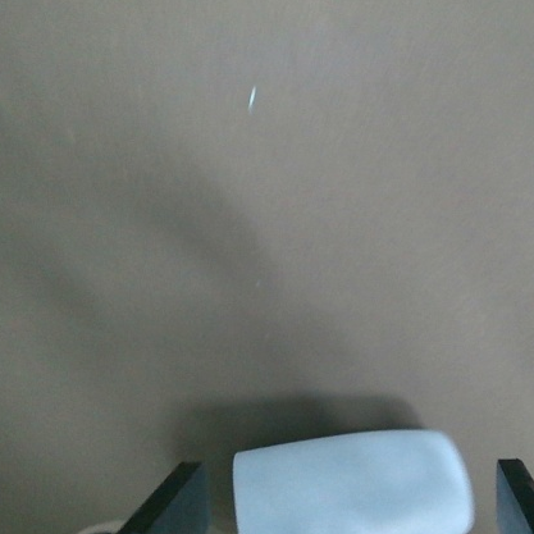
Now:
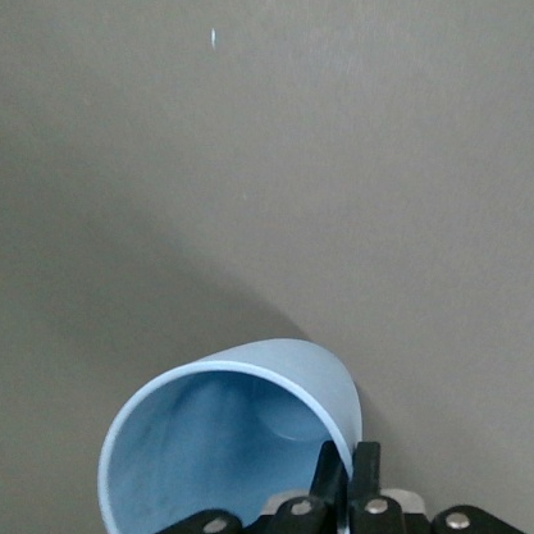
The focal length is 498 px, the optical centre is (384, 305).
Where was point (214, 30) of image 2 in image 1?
[255, 87]
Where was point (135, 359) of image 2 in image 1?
[99, 433]
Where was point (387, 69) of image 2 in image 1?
[436, 180]
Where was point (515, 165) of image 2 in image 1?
[530, 297]
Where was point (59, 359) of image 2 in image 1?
out of view
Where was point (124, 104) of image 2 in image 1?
[123, 149]
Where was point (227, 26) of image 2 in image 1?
[270, 87]
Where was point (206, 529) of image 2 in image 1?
on the gripper
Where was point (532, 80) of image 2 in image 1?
out of view
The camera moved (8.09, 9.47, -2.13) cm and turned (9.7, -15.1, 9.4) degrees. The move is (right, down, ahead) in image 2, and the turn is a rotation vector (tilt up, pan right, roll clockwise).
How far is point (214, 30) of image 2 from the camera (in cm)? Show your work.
In image 1: (255, 87)
Lens distortion: small
With the camera's turn undone = (255, 87) rotated by (-9.7, 15.1, -9.4) degrees = (368, 199)
Disparity in y = 199 − 30 = 169 px
Pixels from centre = 199 − 305 = -106 px
Depth = (focal length × move down − pixels from centre × move ahead) ÷ disparity = (498 × 9.47 − (-106) × (-2.13)) ÷ 169 = (4716.06 − 225.78) ÷ 169 = 4490.28 ÷ 169 = 26.6 cm
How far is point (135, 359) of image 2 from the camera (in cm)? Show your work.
In image 1: (99, 433)
Lens distortion: small
With the camera's turn undone = (99, 433) rotated by (-9.7, 15.1, -9.4) degrees = (271, 543)
Disparity in y = 543 − 359 = 184 px
Pixels from centre = 543 − 305 = 238 px
Depth = (focal length × move down − pixels from centre × move ahead) ÷ disparity = (498 × 9.47 − 238 × (-2.13)) ÷ 184 = (4716.06 − (-506.94)) ÷ 184 = 5223 ÷ 184 = 28.4 cm
